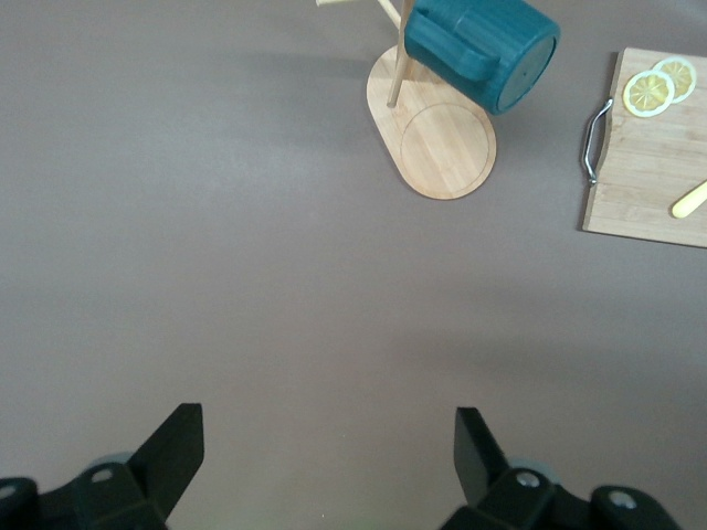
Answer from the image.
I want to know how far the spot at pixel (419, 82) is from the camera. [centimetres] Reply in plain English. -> Roughly 57.2 centimeters.
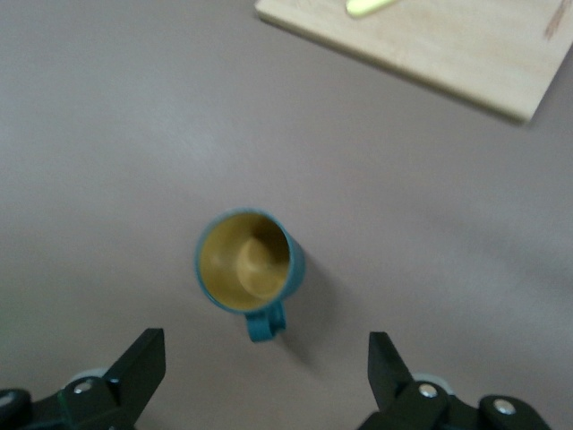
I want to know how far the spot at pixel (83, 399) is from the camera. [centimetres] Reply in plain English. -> Roughly 9.8 centimeters.
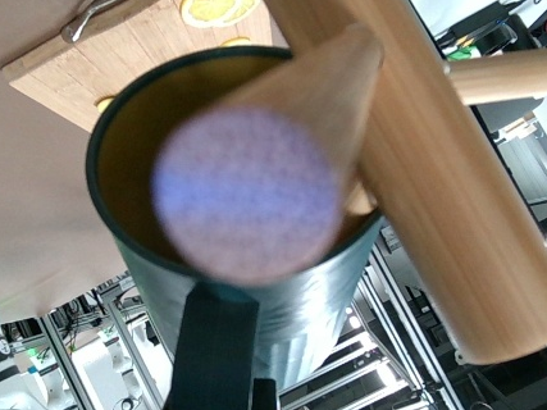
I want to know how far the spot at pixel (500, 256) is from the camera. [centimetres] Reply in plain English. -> Roughly 9.1 centimeters.
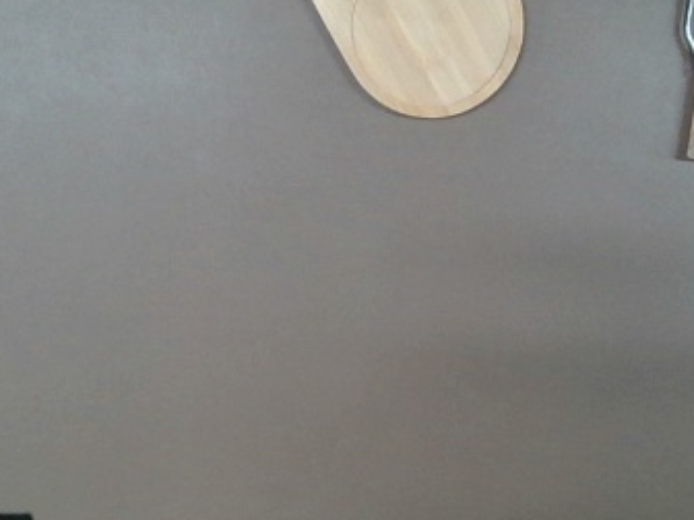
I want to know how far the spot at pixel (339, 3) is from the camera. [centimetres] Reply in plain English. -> Roughly 60.0 centimeters.
